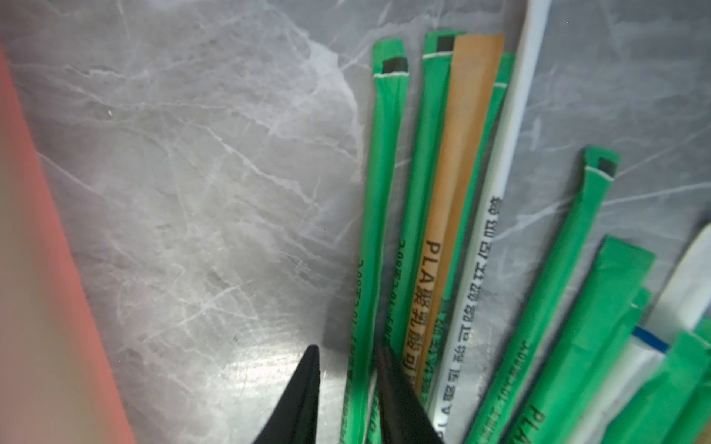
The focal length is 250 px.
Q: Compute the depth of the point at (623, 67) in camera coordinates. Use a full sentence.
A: Relative to the camera, the point at (623, 67) sits at a depth of 0.089 m.
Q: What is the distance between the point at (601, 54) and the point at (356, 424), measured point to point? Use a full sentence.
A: The distance from the point at (601, 54) to the point at (356, 424) is 0.160 m.
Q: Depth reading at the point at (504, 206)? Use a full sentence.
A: The estimated depth of the point at (504, 206) from the camera is 0.095 m.
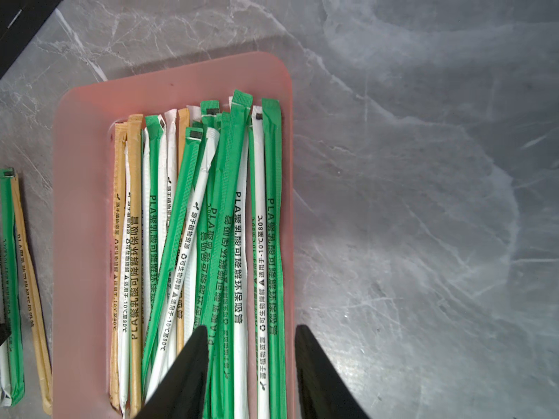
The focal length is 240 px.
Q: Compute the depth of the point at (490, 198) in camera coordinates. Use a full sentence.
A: Relative to the camera, the point at (490, 198) sits at a depth of 0.155 m.
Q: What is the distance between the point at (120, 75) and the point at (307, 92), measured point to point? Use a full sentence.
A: The distance from the point at (120, 75) to the point at (307, 92) is 0.175 m.
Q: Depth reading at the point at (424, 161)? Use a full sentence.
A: The estimated depth of the point at (424, 161) from the camera is 0.160 m.
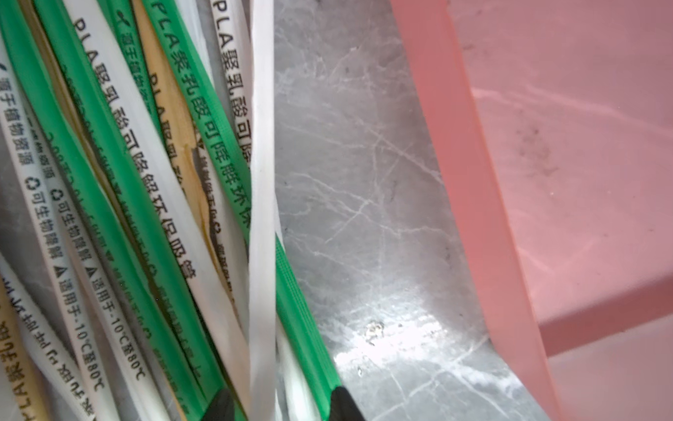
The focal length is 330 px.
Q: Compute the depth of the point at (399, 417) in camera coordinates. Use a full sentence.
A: Relative to the camera, the point at (399, 417) sits at a depth of 0.138 m.
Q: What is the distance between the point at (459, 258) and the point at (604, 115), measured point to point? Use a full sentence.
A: The distance from the point at (459, 258) to the point at (604, 115) is 0.068 m.
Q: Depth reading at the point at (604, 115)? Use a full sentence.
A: The estimated depth of the point at (604, 115) from the camera is 0.135 m.
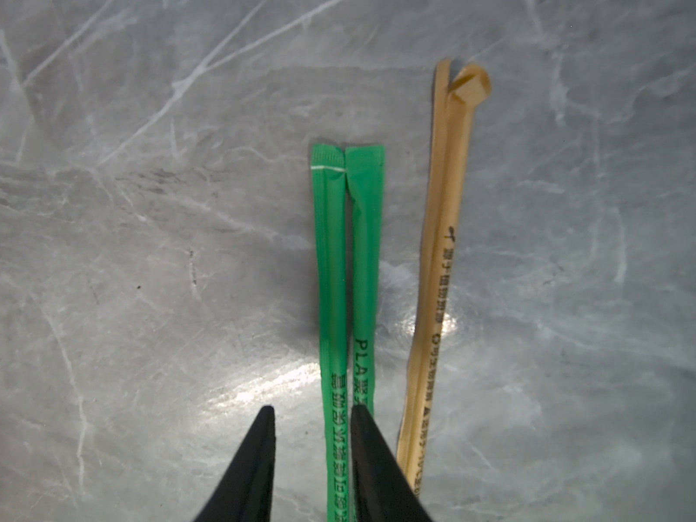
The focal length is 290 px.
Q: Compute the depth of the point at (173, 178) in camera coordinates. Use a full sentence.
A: Relative to the camera, the point at (173, 178) sits at a depth of 0.106 m.
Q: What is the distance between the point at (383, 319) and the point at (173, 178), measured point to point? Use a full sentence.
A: The distance from the point at (383, 319) to the point at (173, 178) is 0.098 m.
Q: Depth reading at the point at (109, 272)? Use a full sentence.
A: The estimated depth of the point at (109, 272) from the camera is 0.111 m.
